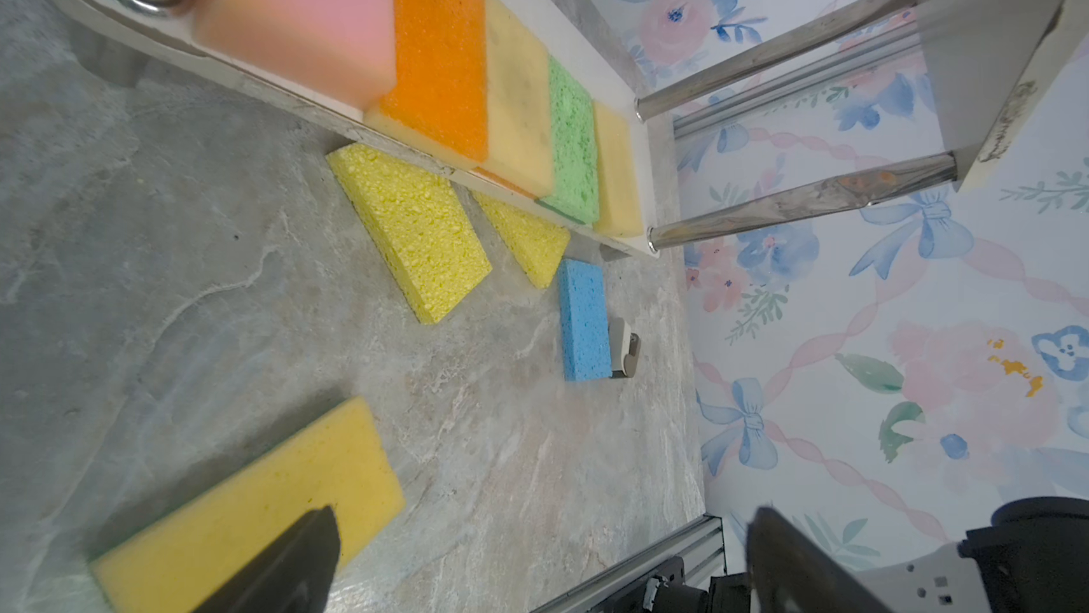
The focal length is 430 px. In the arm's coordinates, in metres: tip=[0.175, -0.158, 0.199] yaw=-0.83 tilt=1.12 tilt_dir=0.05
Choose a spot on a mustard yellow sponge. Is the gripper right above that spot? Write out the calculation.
Mustard yellow sponge: pixel (535, 240)
Where the gripper would land: (238, 473)
Error right in the image ≈ 0.215 m
Error up in the image ≈ 0.176 m
Image right, in the arm's axes = (cos(yaw), sin(yaw)) = (cos(-0.83), sin(-0.83)) = (0.675, -0.738)
Image up, in the arm's axes = (-sin(yaw), cos(yaw)) = (0.738, 0.675)
Move = error right · image right + error up · image up = 0.215 · (0.675, -0.738) + 0.176 · (0.738, 0.675) = (0.275, -0.040) m
Goal = tip + move = (0.175, -0.158) + (0.275, -0.040) = (0.450, -0.198) m
Distance to move = √(0.275² + (-0.040)²) = 0.278 m
Lined up (within 0.02 m)? 0.278 ≥ 0.02, so no
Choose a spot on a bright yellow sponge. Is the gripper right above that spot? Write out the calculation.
Bright yellow sponge: pixel (621, 221)
Where the gripper would land: (238, 473)
Error right in the image ≈ 0.255 m
Error up in the image ≈ 0.190 m
Image right, in the arm's axes = (cos(yaw), sin(yaw)) = (cos(-0.83), sin(-0.83)) = (0.675, -0.738)
Image up, in the arm's axes = (-sin(yaw), cos(yaw)) = (0.738, 0.675)
Move = error right · image right + error up · image up = 0.255 · (0.675, -0.738) + 0.190 · (0.738, 0.675) = (0.312, -0.060) m
Goal = tip + move = (0.175, -0.158) + (0.312, -0.060) = (0.487, -0.218) m
Distance to move = √(0.312² + (-0.060)²) = 0.318 m
Lined up (within 0.02 m)? 0.318 ≥ 0.02, so no
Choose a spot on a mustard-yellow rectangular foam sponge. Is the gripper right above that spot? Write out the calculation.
Mustard-yellow rectangular foam sponge: pixel (163, 571)
Where the gripper would land: (238, 473)
Error right in the image ≈ -0.021 m
Error up in the image ≈ -0.032 m
Image right, in the arm's axes = (cos(yaw), sin(yaw)) = (cos(-0.83), sin(-0.83)) = (0.675, -0.738)
Image up, in the arm's axes = (-sin(yaw), cos(yaw)) = (0.738, 0.675)
Move = error right · image right + error up · image up = -0.021 · (0.675, -0.738) + (-0.032) · (0.738, 0.675) = (-0.038, -0.006) m
Goal = tip + move = (0.175, -0.158) + (-0.038, -0.006) = (0.137, -0.164) m
Distance to move = √((-0.038)² + (-0.006)²) = 0.038 m
Lined up (within 0.02 m)? 0.038 ≥ 0.02, so no
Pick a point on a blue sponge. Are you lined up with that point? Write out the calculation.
Blue sponge: pixel (582, 293)
Where the gripper would land: (238, 473)
Error right in the image ≈ 0.303 m
Error up in the image ≈ 0.147 m
Image right, in the arm's axes = (cos(yaw), sin(yaw)) = (cos(-0.83), sin(-0.83)) = (0.675, -0.738)
Image up, in the arm's axes = (-sin(yaw), cos(yaw)) = (0.738, 0.675)
Move = error right · image right + error up · image up = 0.303 · (0.675, -0.738) + 0.147 · (0.738, 0.675) = (0.313, -0.124) m
Goal = tip + move = (0.175, -0.158) + (0.313, -0.124) = (0.488, -0.282) m
Distance to move = √(0.313² + (-0.124)²) = 0.337 m
Lined up (within 0.02 m)? 0.337 ≥ 0.02, so no
